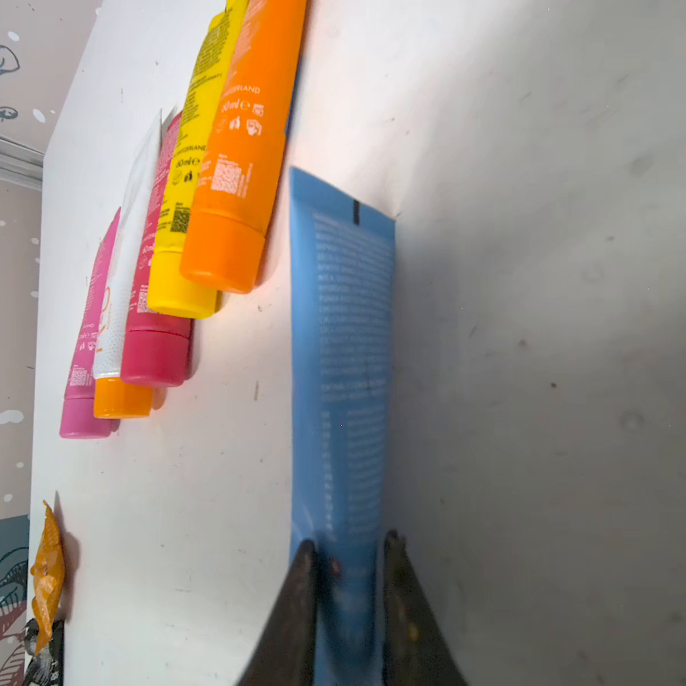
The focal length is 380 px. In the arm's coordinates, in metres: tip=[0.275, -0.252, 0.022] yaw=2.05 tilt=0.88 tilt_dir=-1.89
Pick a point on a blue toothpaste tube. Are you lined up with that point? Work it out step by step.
Blue toothpaste tube: at (334, 465)
Spot straight below the gripper: (346, 553)
Gap right in the image ≈ 0.003 m
Gap up in the image ≈ 0.022 m
Image right, in the arm's axes = (cos(yaw), sin(yaw)) = (cos(2.05), sin(2.05)) = (-0.461, 0.887)
Image up, in the arm's axes = (-sin(yaw), cos(yaw)) = (-0.887, -0.461)
Move = gap right · image right + gap up · image up = 0.003 · (-0.461, 0.887) + 0.022 · (-0.887, -0.461) = (-0.021, -0.007) m
Target = tip + move = (0.275, -0.252) + (-0.021, -0.007) = (0.254, -0.259) m
Length of the move = √((-0.021)² + (-0.007)²) = 0.022 m
Lined up (within 0.02 m)? 0.022 ≥ 0.02, so no
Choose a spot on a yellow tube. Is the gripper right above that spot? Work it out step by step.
Yellow tube: at (174, 296)
Spot straight below the gripper: (346, 553)
Gap right in the image ≈ -0.092 m
Gap up in the image ≈ 0.074 m
Image right, in the arm's axes = (cos(yaw), sin(yaw)) = (cos(2.05), sin(2.05)) = (-0.461, 0.887)
Image up, in the arm's axes = (-sin(yaw), cos(yaw)) = (-0.887, -0.461)
Move = gap right · image right + gap up · image up = -0.092 · (-0.461, 0.887) + 0.074 · (-0.887, -0.461) = (-0.023, -0.116) m
Target = tip + move = (0.275, -0.252) + (-0.023, -0.116) = (0.252, -0.368) m
Length of the move = √((-0.023)² + (-0.116)²) = 0.118 m
Lined up (within 0.02 m)? 0.118 ≥ 0.02, so no
